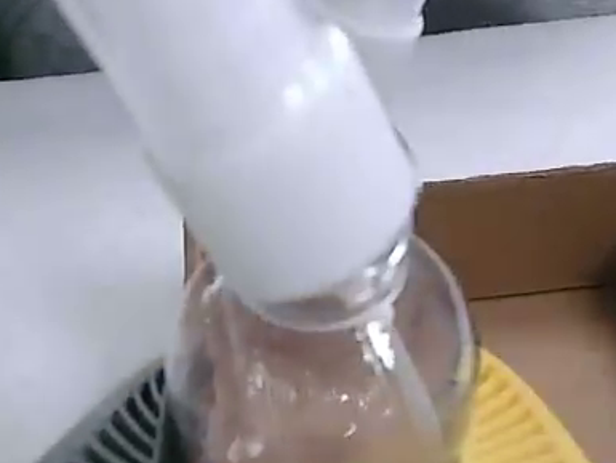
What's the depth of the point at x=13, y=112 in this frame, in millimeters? Around 307 mm.
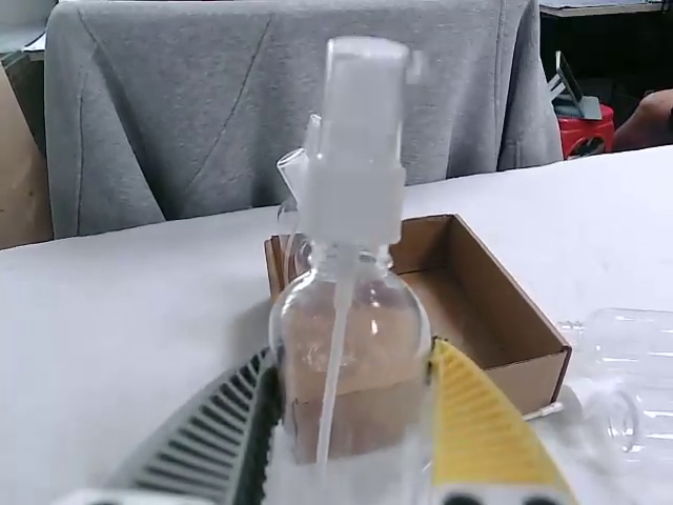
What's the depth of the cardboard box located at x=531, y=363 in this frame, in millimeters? Around 252 mm.
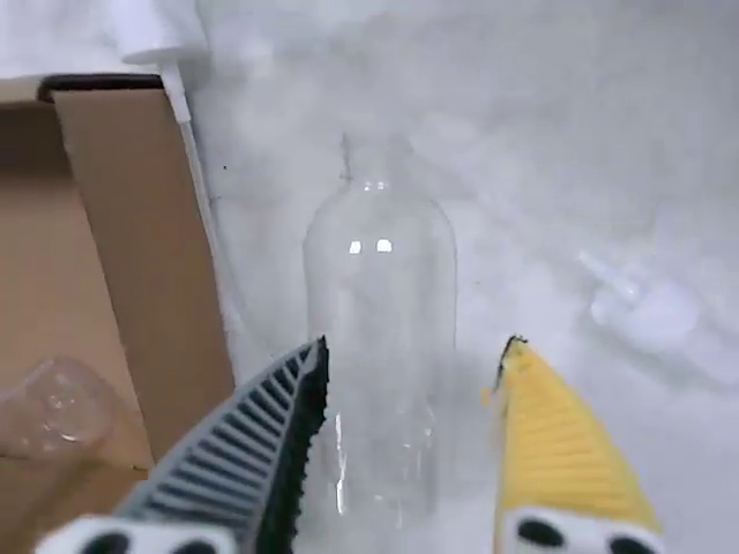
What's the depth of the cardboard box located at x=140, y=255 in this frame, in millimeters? Around 146 mm.
